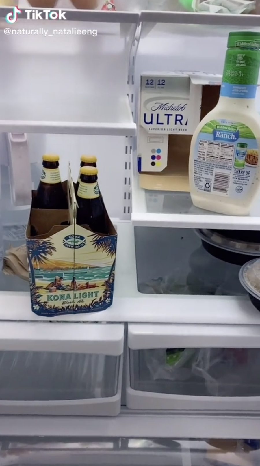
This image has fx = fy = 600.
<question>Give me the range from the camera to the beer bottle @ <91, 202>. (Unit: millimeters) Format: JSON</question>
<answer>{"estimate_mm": 933}</answer>
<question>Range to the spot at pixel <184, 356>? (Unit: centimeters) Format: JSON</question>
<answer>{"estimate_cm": 101.4}</answer>
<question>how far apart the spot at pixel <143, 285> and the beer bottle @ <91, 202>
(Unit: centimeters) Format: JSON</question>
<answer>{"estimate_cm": 19.2}</answer>
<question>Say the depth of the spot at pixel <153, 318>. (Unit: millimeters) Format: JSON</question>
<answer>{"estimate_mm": 940}</answer>
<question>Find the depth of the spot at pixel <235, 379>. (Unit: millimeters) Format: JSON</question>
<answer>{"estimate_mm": 1038}</answer>
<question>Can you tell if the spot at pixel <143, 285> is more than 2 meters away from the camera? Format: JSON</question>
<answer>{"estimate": false}</answer>
